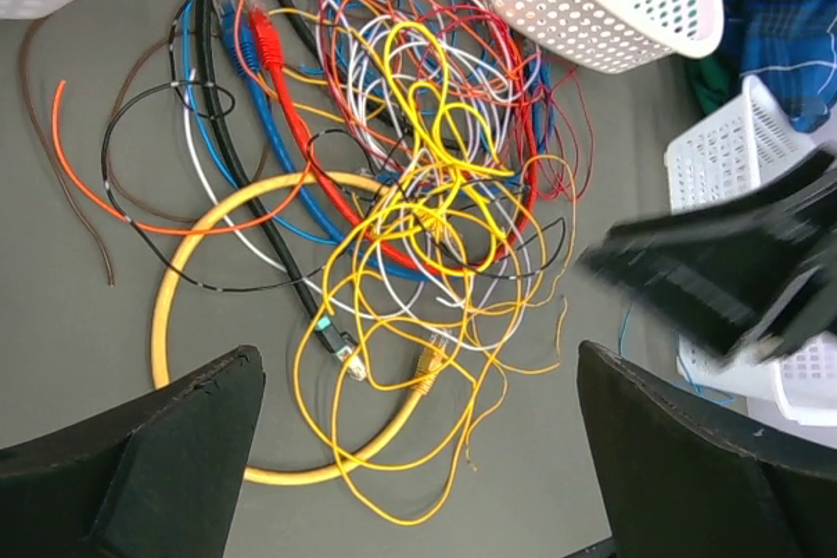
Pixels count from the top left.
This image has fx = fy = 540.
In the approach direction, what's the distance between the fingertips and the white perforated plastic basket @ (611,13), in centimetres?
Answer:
Approximately 31.1 cm.
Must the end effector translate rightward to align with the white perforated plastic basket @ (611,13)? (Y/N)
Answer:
Y.
